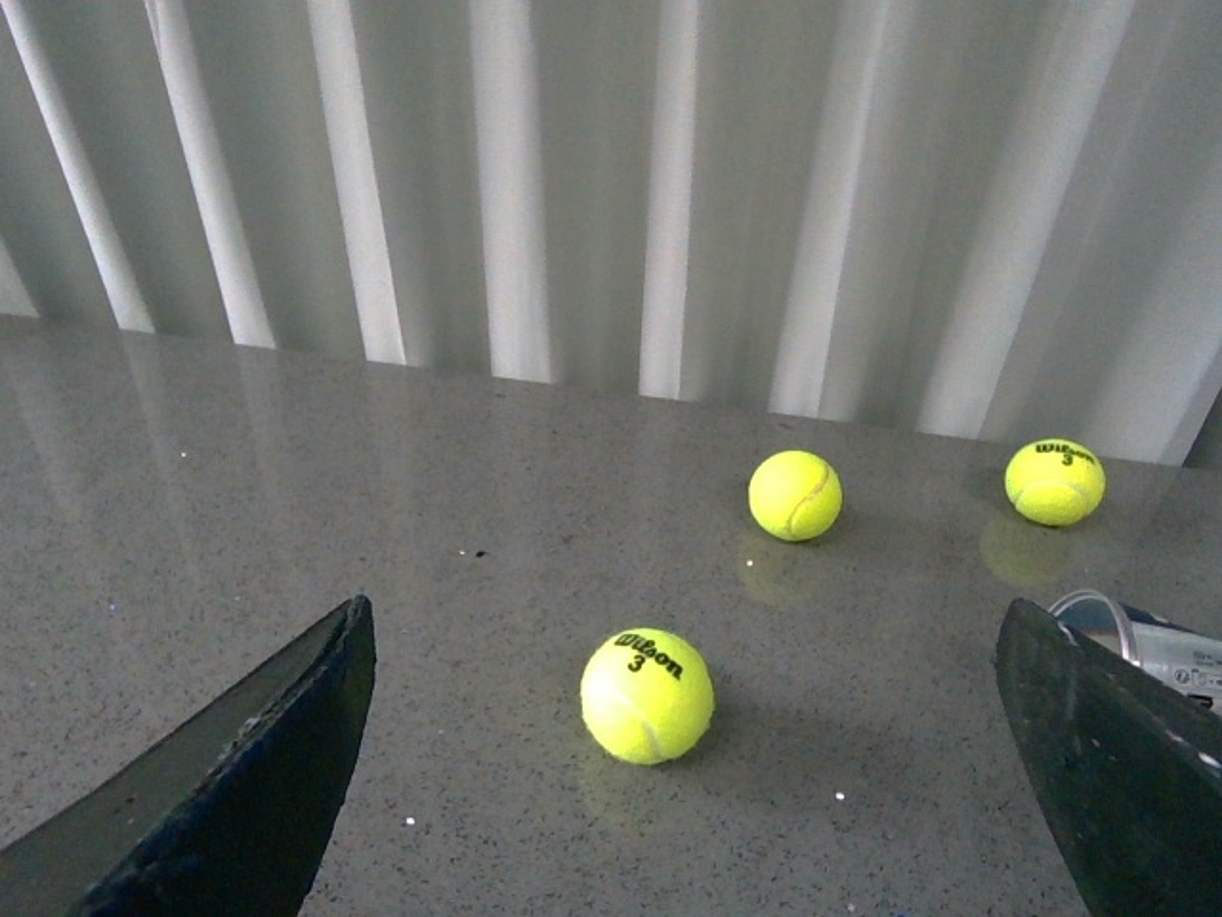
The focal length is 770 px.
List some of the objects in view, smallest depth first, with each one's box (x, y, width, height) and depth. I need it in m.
1. clear plastic tennis ball can: [1048, 588, 174, 126]; 0.339 m
2. yellow tennis ball: [580, 629, 134, 135]; 0.364 m
3. yellow tennis ball: [748, 451, 94, 90]; 0.528 m
4. yellow tennis ball: [1004, 439, 102, 86]; 0.571 m

